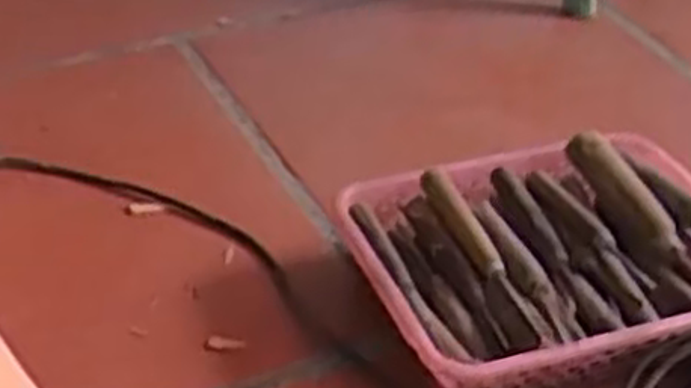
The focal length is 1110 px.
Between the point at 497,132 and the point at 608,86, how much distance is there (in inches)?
5.48

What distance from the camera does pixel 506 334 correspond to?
0.862m

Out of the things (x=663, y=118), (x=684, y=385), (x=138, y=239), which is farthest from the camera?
(x=663, y=118)

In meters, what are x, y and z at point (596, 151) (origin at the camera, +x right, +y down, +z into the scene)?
(0.217, -0.036, 0.972)

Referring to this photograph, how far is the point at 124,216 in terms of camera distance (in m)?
1.015

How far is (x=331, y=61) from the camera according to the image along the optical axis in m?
1.354

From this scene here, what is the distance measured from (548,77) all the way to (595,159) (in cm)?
39.0

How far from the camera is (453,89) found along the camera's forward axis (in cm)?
136.1

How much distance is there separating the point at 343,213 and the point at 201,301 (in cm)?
15.2

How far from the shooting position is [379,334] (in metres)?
0.939

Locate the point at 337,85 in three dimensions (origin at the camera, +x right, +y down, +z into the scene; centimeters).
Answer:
(-1.0, -13.1, 134.9)

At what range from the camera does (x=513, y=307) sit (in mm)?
867

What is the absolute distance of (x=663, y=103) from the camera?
1.308 m

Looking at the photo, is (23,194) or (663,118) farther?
(663,118)

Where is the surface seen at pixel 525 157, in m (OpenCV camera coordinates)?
(0.161, -0.032, 1.004)

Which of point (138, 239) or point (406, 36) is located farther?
point (406, 36)

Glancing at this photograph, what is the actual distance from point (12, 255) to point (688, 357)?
572 mm

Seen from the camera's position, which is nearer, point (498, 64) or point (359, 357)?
point (359, 357)

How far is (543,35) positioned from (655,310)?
55.8cm

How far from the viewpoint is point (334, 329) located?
0.959 m

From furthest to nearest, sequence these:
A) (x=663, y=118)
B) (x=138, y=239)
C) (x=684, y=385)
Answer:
(x=663, y=118), (x=138, y=239), (x=684, y=385)

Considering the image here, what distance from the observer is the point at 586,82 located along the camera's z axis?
1.341 m

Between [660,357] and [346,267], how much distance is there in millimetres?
270
